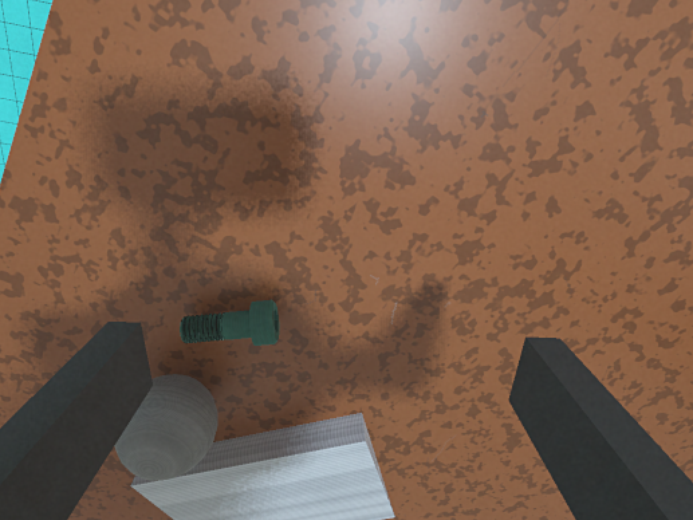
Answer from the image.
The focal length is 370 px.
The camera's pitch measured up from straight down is 27 degrees.
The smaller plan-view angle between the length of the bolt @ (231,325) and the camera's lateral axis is 4 degrees.
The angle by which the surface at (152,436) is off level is 39 degrees.
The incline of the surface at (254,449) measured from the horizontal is 90 degrees.
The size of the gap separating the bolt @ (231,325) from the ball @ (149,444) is 1.9 cm.
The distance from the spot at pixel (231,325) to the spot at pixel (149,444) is 5.5 cm.
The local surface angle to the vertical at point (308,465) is 80 degrees.
